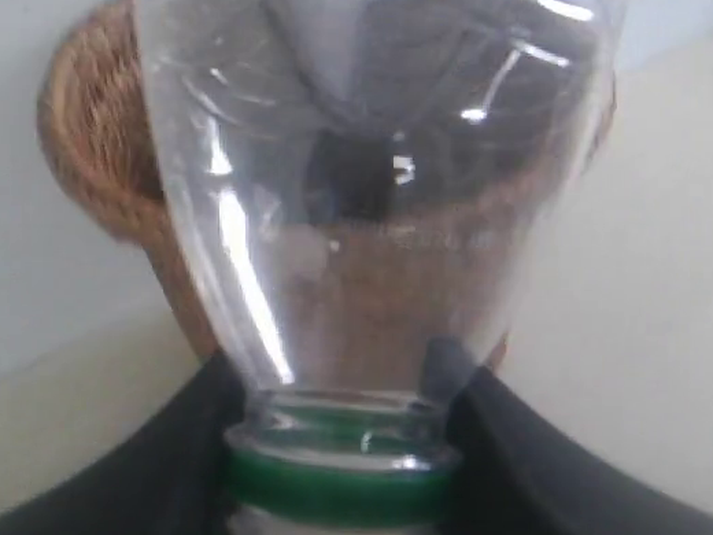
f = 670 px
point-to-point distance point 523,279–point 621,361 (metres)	0.094
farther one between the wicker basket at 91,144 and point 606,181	point 606,181
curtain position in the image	Not visible.
